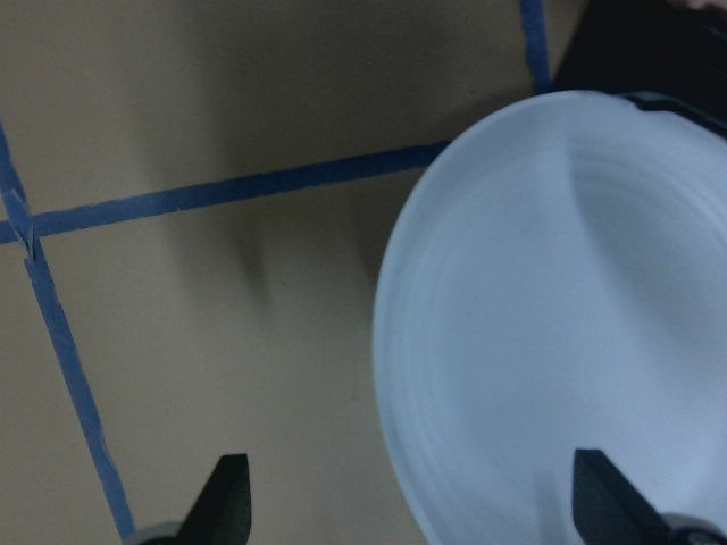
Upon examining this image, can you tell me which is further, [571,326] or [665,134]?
[571,326]

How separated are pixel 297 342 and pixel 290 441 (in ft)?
0.17

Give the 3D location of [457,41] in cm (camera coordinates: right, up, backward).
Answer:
(3.9, 10.0, -22.6)

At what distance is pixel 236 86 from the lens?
22.5 cm

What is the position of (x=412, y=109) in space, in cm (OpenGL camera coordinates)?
(2.0, 7.2, -23.1)

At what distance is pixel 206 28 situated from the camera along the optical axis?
219mm

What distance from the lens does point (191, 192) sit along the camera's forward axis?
23.2cm

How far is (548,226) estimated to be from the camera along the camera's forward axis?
8.65 inches

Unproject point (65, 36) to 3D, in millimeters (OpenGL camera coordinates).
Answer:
(-123, 97, -215)

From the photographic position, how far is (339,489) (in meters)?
0.27

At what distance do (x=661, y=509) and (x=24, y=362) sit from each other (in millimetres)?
293

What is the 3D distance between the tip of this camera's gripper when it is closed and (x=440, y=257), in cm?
8.7

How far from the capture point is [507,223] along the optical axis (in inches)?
8.56

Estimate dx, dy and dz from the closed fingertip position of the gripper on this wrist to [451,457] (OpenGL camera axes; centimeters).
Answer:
(2.3, -1.8, -5.9)

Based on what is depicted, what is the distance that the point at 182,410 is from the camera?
25.3 cm

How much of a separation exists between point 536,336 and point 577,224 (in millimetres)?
50

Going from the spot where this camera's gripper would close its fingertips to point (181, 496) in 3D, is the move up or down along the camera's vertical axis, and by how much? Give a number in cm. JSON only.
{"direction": "down", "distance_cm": 5.4}

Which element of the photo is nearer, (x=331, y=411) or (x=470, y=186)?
(x=470, y=186)

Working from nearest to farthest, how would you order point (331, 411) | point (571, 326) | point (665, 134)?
1. point (665, 134)
2. point (571, 326)
3. point (331, 411)

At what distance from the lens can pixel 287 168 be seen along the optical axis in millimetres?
233

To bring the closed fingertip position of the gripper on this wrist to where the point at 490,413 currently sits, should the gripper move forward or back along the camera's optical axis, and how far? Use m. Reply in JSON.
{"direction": "forward", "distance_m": 0.066}

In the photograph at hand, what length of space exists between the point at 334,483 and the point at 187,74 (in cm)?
20.3

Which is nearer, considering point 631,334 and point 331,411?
point 631,334

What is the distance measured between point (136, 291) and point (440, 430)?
14.8cm

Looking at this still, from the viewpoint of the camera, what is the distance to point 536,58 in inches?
9.04

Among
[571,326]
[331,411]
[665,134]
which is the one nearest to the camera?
[665,134]

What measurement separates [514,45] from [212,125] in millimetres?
135
